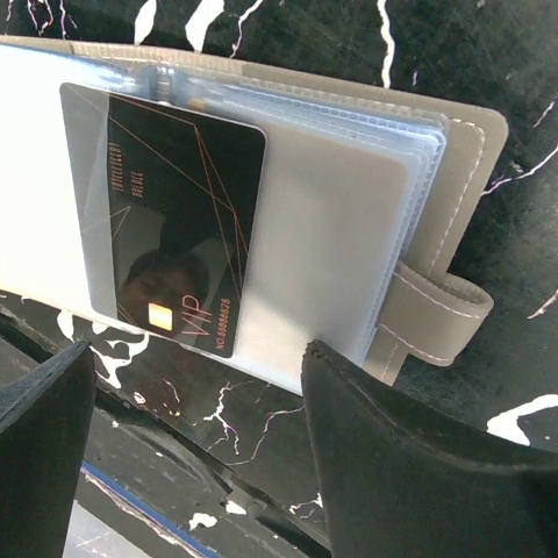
What is the projected distance from the fingertips to the black credit card at x=167, y=162 along the approach direction (cm)?

About 2.3 centimetres, forward only.

Within 2 centimetres, is the end effector aimed at the black credit card at x=167, y=162?

No.

